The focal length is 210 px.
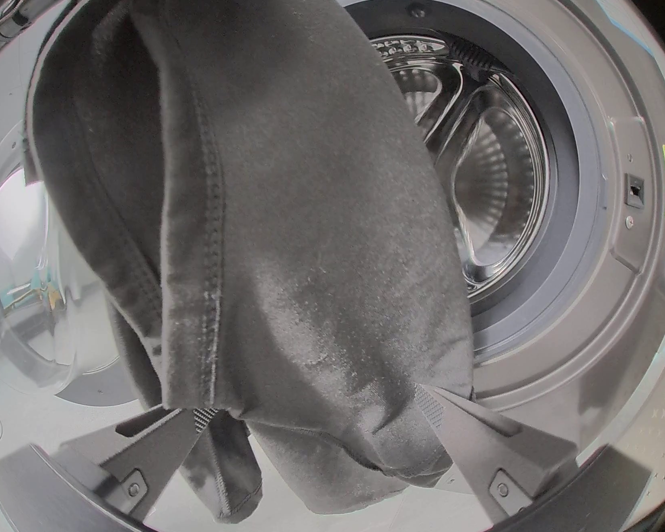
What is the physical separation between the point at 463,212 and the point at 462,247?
0.069 meters

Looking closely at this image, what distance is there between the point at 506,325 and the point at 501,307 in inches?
0.83

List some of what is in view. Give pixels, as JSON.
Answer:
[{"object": "garment", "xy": [289, 215]}]

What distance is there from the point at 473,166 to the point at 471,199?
0.061m

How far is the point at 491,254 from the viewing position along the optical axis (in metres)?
0.363

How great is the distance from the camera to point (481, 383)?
14.7 centimetres

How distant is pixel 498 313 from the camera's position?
0.475ft

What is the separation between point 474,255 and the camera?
14.91 inches

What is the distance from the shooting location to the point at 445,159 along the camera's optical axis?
337 mm

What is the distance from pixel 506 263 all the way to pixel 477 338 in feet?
0.950

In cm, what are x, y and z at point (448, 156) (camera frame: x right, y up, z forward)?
(21.1, 20.0, 33.4)

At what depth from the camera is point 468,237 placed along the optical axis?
37.3cm

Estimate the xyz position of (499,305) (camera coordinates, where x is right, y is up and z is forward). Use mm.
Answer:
(145, -31, 152)

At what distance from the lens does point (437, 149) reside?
1.102 ft

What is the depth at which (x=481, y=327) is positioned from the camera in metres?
0.148
